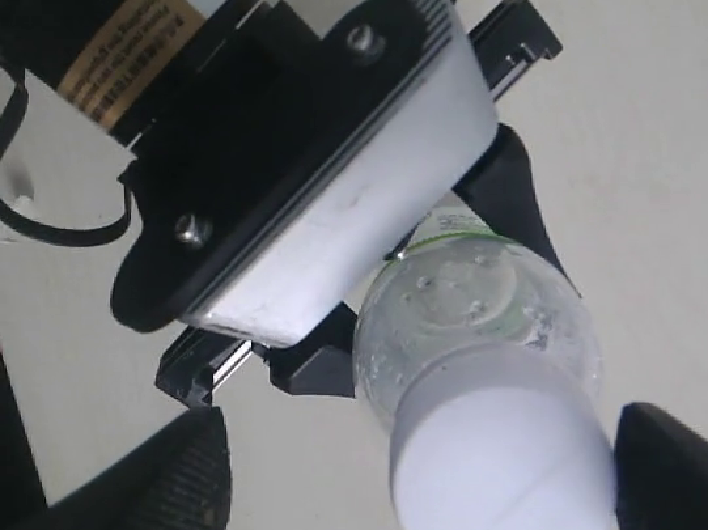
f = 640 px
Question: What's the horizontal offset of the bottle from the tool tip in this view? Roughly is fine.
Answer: 1 cm right

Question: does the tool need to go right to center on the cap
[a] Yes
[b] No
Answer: [a]

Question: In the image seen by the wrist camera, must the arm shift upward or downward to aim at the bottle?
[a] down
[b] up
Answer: [b]

